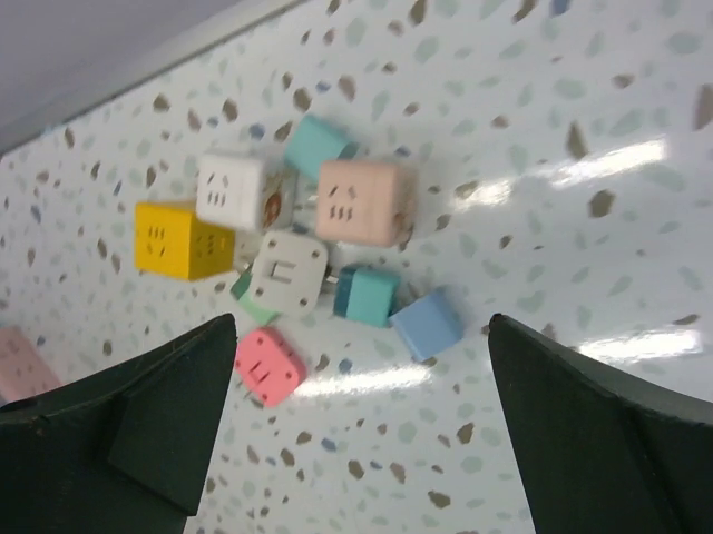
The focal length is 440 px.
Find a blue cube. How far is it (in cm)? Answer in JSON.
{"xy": [427, 323], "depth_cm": 32.4}
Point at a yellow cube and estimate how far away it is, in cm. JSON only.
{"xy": [184, 239], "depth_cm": 34.7}
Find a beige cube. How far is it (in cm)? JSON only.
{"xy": [359, 201], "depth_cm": 29.4}
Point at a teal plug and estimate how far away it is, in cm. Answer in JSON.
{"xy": [365, 295], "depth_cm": 33.7}
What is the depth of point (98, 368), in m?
0.495
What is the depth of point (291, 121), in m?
0.363
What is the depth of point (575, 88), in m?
0.290
